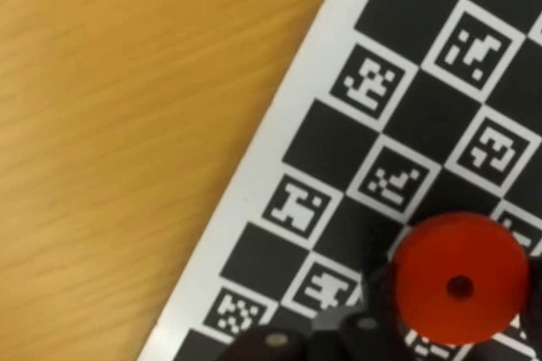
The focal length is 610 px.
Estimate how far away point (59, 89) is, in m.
0.158
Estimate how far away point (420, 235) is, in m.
0.154
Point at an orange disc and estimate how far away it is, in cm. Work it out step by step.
Pixel: (463, 268)
Opposite edges: (459, 212), (462, 344)
Size in pixels = sqrt((462 - 459)^2 + (344 - 212)^2) = 132 px
Real size ≈ 3.6 cm
Distance from the camera = focal length * real size / size in pixels = 610 * 3.6 / 132 = 16.6 cm
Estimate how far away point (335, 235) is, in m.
0.173
